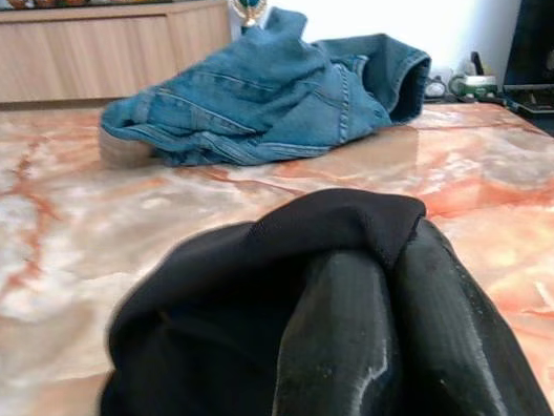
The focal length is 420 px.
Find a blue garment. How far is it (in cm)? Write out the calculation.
Pixel: (272, 98)
Endpoints: (244, 36), (290, 157)
Size in the image = √((290 - 244)² + (157 - 36)²) = 129 px
Real size ≈ 14.0 cm
Distance = focal length × real size / size in the image = 420 × 14.0 / 129 = 45.6 cm
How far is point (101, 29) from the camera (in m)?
0.801
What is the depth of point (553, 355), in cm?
22.4
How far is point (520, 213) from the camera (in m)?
0.368
